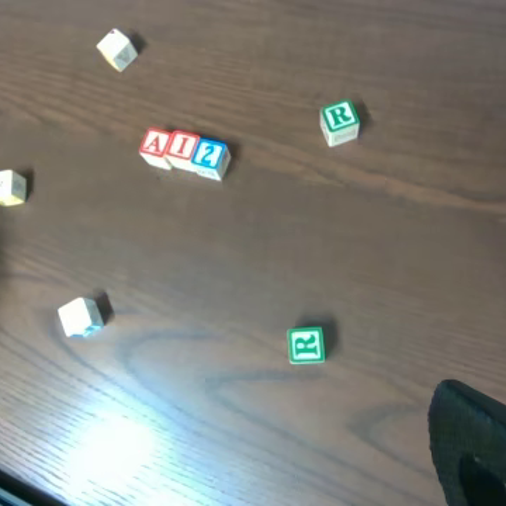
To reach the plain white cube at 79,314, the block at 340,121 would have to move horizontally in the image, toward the left.
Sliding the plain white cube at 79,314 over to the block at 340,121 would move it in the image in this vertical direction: up.
